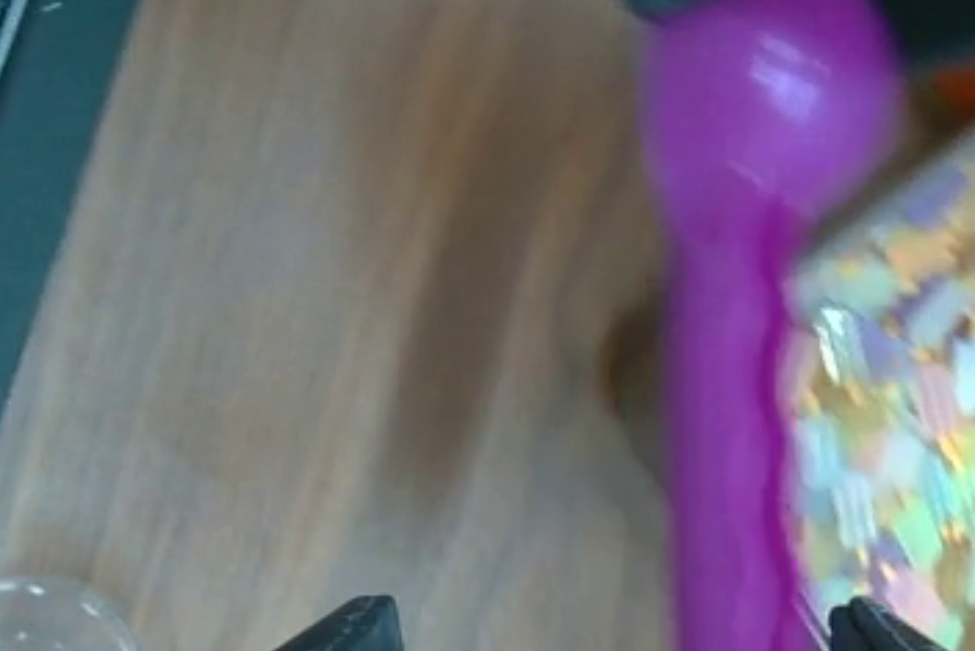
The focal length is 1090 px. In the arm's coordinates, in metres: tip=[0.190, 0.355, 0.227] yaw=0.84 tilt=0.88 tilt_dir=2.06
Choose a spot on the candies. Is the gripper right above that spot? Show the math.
Candies: at (959, 389)
Going straight down, the gripper lands at: (358, 504)
Gap right in the picture ≈ 0.225 m
Gap up in the picture ≈ 0.038 m
Picture right, in the arm's axes = (cos(yaw), sin(yaw)) = (cos(0.84), sin(0.84)) = (0.667, 0.745)
Picture up, in the arm's axes = (-sin(yaw), cos(yaw)) = (-0.745, 0.667)
Move = gap right × picture right + gap up × picture up = 0.225 × (0.667, 0.745) + 0.038 × (-0.745, 0.667) = (0.122, 0.193) m
Goal = tip + move = (0.190, 0.355) + (0.122, 0.193) = (0.312, 0.548) m
Length of the move = √(0.122² + 0.193²) = 0.228 m
Lined up (within 0.02 m)? 0.228 ≥ 0.02, so no
